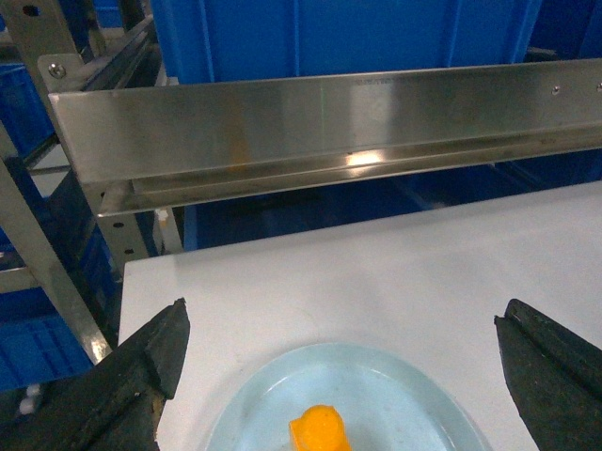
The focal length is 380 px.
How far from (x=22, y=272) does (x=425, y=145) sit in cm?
51.8

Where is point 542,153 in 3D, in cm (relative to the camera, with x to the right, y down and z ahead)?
(26.1, -9.0, 41.9)

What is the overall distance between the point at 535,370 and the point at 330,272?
0.30m

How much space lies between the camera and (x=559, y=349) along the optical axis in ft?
0.26

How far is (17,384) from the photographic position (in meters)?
0.78

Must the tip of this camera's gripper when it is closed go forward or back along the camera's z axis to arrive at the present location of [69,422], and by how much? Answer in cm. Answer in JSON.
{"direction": "back", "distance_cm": 3.8}

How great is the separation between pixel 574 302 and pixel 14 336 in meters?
0.91

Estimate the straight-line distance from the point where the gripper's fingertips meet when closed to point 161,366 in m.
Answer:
0.04

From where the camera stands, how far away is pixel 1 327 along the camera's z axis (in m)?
0.70

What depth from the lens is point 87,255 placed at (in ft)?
1.91

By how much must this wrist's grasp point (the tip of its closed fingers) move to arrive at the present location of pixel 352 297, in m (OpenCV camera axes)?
(0.033, 0.039, 0.266)

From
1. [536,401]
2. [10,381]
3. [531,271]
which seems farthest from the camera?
[10,381]

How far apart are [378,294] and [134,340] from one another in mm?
309

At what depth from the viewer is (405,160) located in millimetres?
388

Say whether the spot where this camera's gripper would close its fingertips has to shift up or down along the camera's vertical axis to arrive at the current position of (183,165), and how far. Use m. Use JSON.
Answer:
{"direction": "up", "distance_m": 0.079}

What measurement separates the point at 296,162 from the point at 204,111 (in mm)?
99

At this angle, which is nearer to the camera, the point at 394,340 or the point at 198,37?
the point at 198,37

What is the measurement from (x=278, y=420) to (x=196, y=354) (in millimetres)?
92

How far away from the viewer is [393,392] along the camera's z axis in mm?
290

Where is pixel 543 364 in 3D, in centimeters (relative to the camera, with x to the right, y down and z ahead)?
(5.3, 2.9, 8.4)

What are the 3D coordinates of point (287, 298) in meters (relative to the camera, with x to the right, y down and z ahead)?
(-0.020, 0.062, 0.363)

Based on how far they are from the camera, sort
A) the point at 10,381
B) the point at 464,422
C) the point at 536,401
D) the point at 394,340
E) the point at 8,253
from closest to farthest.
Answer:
1. the point at 536,401
2. the point at 464,422
3. the point at 394,340
4. the point at 8,253
5. the point at 10,381

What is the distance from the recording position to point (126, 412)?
73mm

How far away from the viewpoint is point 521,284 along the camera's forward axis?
1.263ft

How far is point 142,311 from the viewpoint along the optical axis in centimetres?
34.7

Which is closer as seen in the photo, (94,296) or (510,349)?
(510,349)

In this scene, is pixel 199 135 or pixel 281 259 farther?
pixel 281 259
